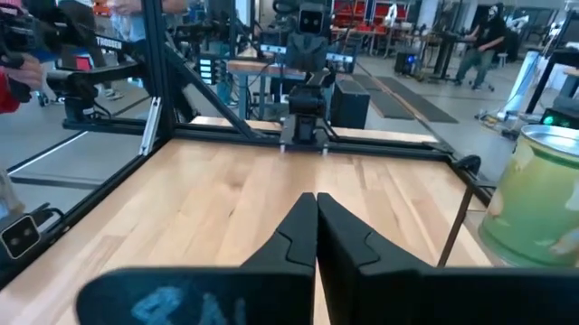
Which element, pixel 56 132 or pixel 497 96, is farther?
pixel 497 96

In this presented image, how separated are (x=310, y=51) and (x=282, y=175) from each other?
26.2 cm

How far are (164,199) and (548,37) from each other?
192.42 inches

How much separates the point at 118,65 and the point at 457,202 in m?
0.953

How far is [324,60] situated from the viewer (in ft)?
1.702

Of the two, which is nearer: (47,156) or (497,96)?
(47,156)

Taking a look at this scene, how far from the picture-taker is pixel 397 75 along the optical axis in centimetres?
580.0

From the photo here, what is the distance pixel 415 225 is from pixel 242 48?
1.944 metres

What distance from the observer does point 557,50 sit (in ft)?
11.045

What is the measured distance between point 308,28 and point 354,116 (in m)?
2.079

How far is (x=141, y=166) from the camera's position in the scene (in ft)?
2.072

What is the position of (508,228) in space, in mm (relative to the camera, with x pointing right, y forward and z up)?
(174, 230, -54)

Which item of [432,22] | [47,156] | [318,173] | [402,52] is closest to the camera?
[318,173]

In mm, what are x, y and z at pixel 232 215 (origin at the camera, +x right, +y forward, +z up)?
(-97, 501, -92)

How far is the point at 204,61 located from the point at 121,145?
1128 millimetres

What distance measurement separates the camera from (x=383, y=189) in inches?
24.01

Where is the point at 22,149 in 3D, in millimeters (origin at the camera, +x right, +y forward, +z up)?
(-2156, 2349, 95)

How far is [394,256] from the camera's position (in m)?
0.062

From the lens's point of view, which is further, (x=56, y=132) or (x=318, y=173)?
(x=56, y=132)

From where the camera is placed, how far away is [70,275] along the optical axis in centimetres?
36.8

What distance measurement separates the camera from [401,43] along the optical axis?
5444 mm

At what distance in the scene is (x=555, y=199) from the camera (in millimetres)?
200

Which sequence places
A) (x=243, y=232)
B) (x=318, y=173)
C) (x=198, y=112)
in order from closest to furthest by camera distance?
(x=243, y=232)
(x=318, y=173)
(x=198, y=112)
